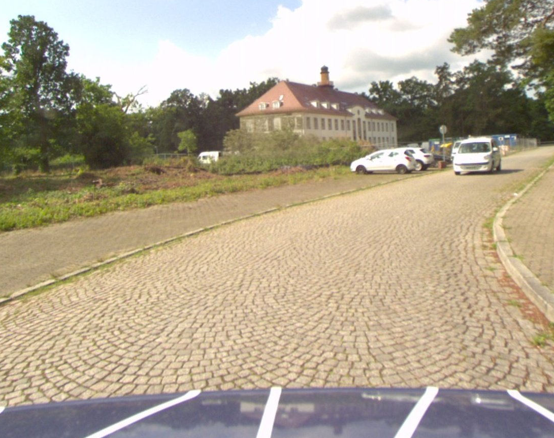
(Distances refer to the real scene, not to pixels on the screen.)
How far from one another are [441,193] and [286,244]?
29.2ft

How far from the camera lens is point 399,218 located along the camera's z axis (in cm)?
1097

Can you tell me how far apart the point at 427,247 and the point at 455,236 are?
1072 mm

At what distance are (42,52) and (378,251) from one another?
6502cm

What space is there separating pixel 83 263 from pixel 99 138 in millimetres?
60514

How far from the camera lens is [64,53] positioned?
2523 inches

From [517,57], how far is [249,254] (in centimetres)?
2660

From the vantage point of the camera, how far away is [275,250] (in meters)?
8.26

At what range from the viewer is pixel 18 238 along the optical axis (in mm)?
11244

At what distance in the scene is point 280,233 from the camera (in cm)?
1026

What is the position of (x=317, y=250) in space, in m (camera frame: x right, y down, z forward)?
(0.69, 0.50, 8.07)

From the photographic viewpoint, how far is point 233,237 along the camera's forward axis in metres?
9.98

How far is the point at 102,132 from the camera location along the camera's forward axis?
64332 millimetres

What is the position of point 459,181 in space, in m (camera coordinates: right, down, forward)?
(8.04, -1.73, 20.28)

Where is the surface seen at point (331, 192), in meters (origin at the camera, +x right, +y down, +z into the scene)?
(2.23, -1.12, 18.95)

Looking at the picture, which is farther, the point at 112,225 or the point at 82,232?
the point at 112,225

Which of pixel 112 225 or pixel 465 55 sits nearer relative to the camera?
pixel 112 225

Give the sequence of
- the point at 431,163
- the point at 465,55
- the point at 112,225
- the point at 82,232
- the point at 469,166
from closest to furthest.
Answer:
the point at 82,232 < the point at 112,225 < the point at 469,166 < the point at 465,55 < the point at 431,163

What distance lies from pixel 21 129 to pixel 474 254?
63954 mm

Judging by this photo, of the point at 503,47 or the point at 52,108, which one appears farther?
the point at 52,108

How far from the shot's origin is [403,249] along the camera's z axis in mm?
7815

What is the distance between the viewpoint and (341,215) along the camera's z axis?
40.0ft

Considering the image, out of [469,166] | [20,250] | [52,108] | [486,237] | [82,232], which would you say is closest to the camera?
[486,237]
